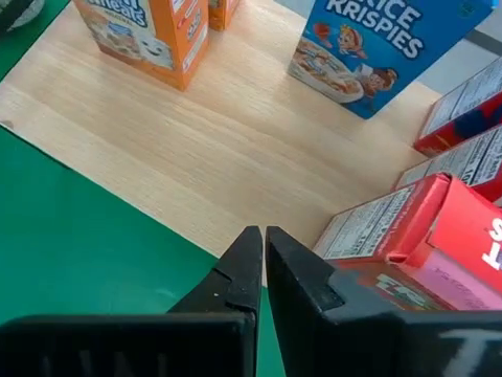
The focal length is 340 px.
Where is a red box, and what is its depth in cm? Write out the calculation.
Position in the image: (431, 229)
Opposite edges: (437, 296), (474, 191)
Span in the image = √((474 - 437)² + (296 - 191)²) = 111 px
Actual span ≈ 3.8 cm
Depth = focal length × actual span / span in the image = 340 × 3.8 / 111 = 11.6 cm
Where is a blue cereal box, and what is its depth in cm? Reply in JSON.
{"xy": [372, 41], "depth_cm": 18.9}
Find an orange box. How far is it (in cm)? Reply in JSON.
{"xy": [222, 15], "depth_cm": 24.5}
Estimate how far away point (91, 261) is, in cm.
36.1
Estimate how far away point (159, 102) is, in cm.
24.8
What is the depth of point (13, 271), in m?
0.353
